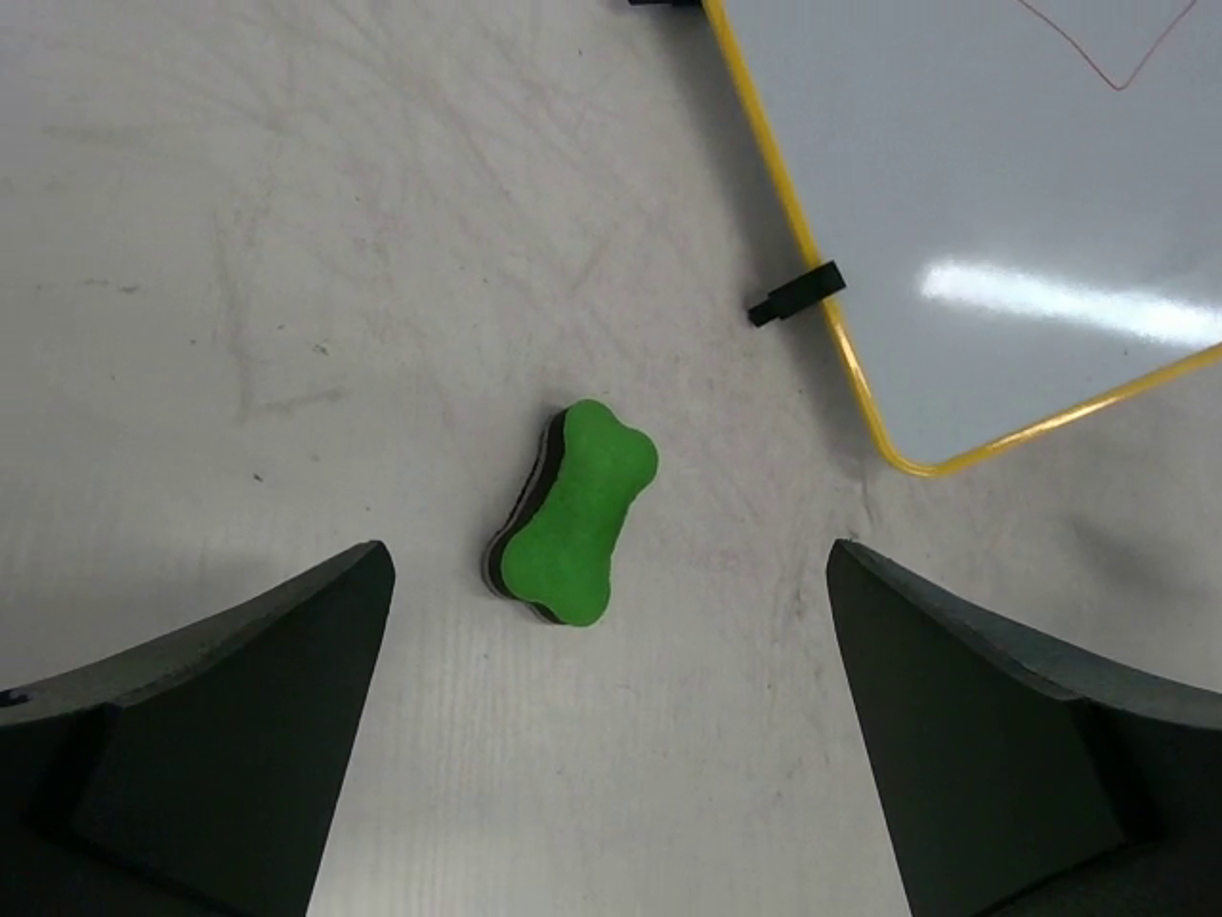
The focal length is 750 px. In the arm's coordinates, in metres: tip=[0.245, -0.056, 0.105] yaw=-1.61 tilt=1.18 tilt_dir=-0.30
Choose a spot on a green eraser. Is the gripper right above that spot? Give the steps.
Green eraser: pixel (548, 558)
Spot straight below the gripper: (441, 584)
Gap right in the image ≈ 0.029 m
Gap up in the image ≈ 0.008 m
Image right, in the arm's axes = (cos(yaw), sin(yaw)) = (cos(-1.61), sin(-1.61)) = (-0.039, -0.999)
Image up, in the arm's axes = (-sin(yaw), cos(yaw)) = (0.999, -0.039)
Move = gap right · image right + gap up · image up = 0.029 · (-0.039, -0.999) + 0.008 · (0.999, -0.039) = (0.007, -0.029) m
New position = tip + move = (0.245, -0.056) + (0.007, -0.029) = (0.252, -0.085) m
Distance to move = √(0.007² + (-0.029)²) = 0.030 m
Lined up (within 0.02 m)? 0.030 ≥ 0.02, so no
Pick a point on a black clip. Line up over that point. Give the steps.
Black clip: pixel (812, 287)
Spot straight below the gripper: (441, 584)
Gap right in the image ≈ 0.141 m
Gap up in the image ≈ 0.124 m
Image right, in the arm's axes = (cos(yaw), sin(yaw)) = (cos(-1.61), sin(-1.61)) = (-0.039, -0.999)
Image up, in the arm's axes = (-sin(yaw), cos(yaw)) = (0.999, -0.039)
Move = gap right · image right + gap up · image up = 0.141 · (-0.039, -0.999) + 0.124 · (0.999, -0.039) = (0.118, -0.146) m
New position = tip + move = (0.245, -0.056) + (0.118, -0.146) = (0.363, -0.202) m
Distance to move = √(0.118² + (-0.146)²) = 0.188 m
Lined up before the move (within 0.02 m)? 0.188 ≥ 0.02, so no
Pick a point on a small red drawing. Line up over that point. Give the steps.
Small red drawing: pixel (1138, 65)
Spot straight below the gripper: (441, 584)
Gap right in the image ≈ 0.249 m
Gap up in the image ≈ 0.215 m
Image right, in the arm's axes = (cos(yaw), sin(yaw)) = (cos(-1.61), sin(-1.61)) = (-0.039, -0.999)
Image up, in the arm's axes = (-sin(yaw), cos(yaw)) = (0.999, -0.039)
Move = gap right · image right + gap up · image up = 0.249 · (-0.039, -0.999) + 0.215 · (0.999, -0.039) = (0.205, -0.257) m
New position = tip + move = (0.245, -0.056) + (0.205, -0.257) = (0.450, -0.313) m
Distance to move = √(0.205² + (-0.257)²) = 0.329 m
Lined up before the move (within 0.02 m)? 0.329 ≥ 0.02, so no
